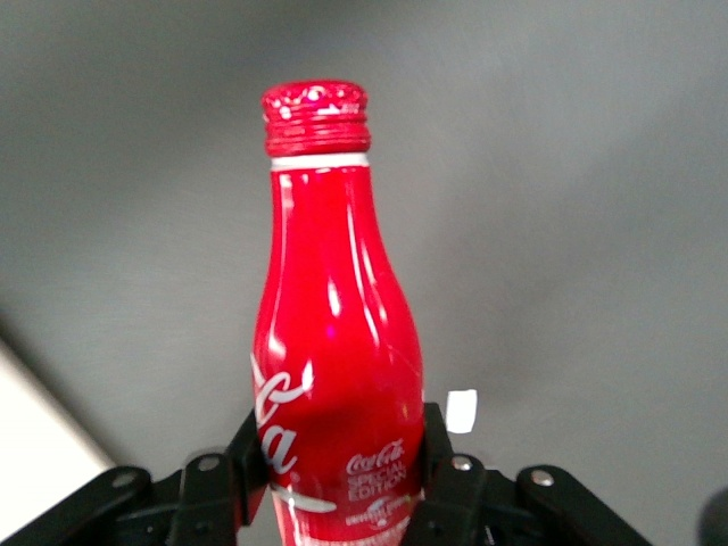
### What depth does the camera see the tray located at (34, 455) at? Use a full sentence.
Relative to the camera, the tray located at (34, 455) sits at a depth of 11.3 inches.

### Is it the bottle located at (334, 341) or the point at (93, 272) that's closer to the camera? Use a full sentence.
Of the bottle located at (334, 341) and the point at (93, 272), the lower depth value goes to the bottle located at (334, 341).

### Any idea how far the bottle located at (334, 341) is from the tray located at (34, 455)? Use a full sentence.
As the crow flies, the bottle located at (334, 341) to the tray located at (34, 455) is 11.7 inches.

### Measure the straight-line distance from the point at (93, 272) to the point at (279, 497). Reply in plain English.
Straight-line distance, the point at (93, 272) to the point at (279, 497): 8.4 inches.

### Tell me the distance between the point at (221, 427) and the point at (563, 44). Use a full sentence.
A string stretched from the point at (221, 427) to the point at (563, 44) would measure 12.1 inches.

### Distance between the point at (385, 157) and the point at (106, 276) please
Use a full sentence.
The distance of the point at (385, 157) from the point at (106, 276) is about 7.2 inches.

